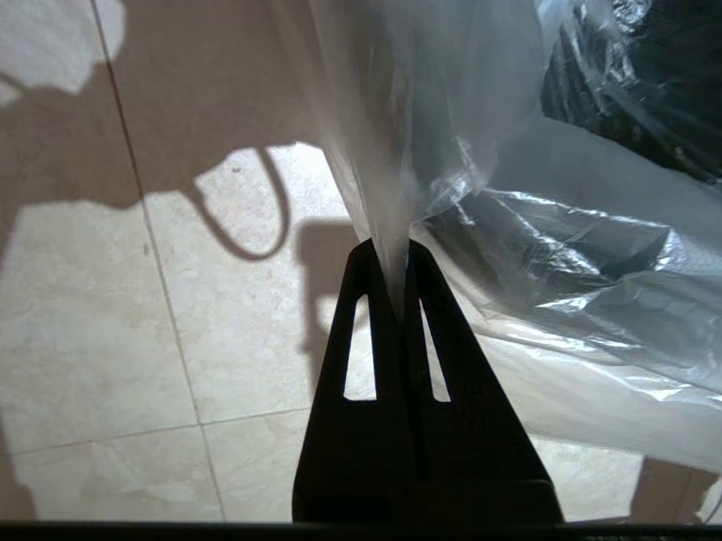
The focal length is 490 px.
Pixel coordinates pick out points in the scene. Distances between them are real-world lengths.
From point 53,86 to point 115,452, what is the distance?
1.135ft

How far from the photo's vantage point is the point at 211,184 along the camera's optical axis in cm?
40.2

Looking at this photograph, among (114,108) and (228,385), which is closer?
(114,108)

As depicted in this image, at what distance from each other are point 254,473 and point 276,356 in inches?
6.00

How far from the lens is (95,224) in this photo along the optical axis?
1.290 ft

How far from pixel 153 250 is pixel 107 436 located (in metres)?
0.21

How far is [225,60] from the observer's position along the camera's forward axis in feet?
1.21

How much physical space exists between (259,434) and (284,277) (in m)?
0.18

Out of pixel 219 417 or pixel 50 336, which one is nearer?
pixel 50 336

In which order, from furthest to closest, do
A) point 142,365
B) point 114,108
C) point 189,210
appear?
point 142,365
point 189,210
point 114,108

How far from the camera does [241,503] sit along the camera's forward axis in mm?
545

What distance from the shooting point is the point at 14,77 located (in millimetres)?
342

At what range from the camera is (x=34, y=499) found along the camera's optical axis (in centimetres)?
48.5

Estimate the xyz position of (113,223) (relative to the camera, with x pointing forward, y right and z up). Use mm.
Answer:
(396, -204, 38)

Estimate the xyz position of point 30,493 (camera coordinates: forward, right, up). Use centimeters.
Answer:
(48.0, -33.6, -22.6)

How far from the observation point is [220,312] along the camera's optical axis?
44.8 centimetres

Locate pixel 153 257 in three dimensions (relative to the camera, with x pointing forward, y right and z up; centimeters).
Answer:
(41.4, -17.9, 1.1)

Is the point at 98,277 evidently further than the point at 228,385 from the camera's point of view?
No

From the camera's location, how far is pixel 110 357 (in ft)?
1.45

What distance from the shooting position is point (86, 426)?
0.46 m

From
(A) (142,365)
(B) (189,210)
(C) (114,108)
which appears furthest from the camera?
(A) (142,365)

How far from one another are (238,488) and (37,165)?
1.247 feet

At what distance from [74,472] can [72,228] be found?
261 millimetres
